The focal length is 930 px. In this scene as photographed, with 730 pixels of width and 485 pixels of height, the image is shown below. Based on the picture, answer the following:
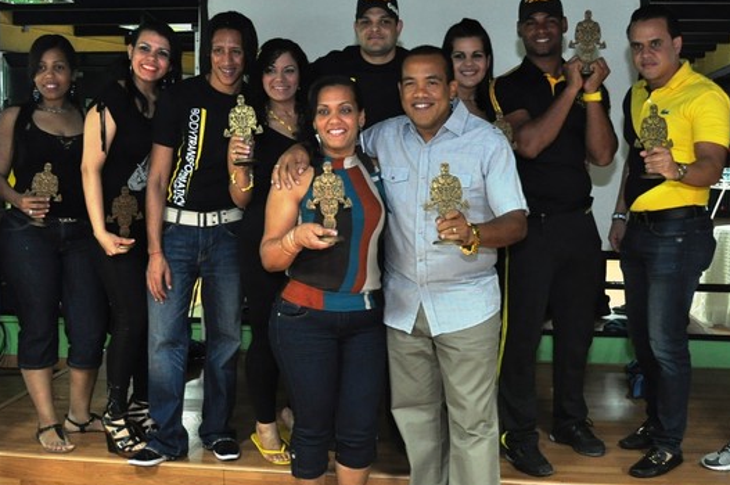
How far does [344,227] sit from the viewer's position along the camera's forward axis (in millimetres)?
2651

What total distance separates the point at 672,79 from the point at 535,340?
0.99 metres

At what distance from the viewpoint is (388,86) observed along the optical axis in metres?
3.24

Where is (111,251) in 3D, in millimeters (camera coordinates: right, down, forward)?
(-866, 32, 3195)

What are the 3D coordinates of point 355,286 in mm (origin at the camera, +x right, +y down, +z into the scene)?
(-28, 127, 2691)

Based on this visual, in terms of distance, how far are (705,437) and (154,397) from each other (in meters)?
2.14

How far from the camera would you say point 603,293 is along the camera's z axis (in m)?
4.84

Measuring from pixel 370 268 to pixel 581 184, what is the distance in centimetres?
96

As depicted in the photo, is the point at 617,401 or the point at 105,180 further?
the point at 617,401

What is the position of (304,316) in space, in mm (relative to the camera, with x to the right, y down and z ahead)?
(-177, 216, 2697)

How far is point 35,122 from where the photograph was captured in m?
3.37

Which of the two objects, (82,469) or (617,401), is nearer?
(82,469)

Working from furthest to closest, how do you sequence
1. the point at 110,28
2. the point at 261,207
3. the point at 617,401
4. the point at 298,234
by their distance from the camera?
the point at 110,28 > the point at 617,401 > the point at 261,207 > the point at 298,234

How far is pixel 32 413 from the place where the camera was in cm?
401

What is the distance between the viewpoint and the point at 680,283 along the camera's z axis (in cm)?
309

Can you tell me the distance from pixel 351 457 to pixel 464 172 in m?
0.94

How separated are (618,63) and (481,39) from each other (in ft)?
4.50

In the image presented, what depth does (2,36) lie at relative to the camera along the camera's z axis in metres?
5.40

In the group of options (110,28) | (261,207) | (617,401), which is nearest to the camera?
(261,207)

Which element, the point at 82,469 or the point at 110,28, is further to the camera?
the point at 110,28

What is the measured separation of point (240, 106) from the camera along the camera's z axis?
9.59 ft

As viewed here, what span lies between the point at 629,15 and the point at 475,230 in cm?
222

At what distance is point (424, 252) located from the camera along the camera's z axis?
2647 millimetres
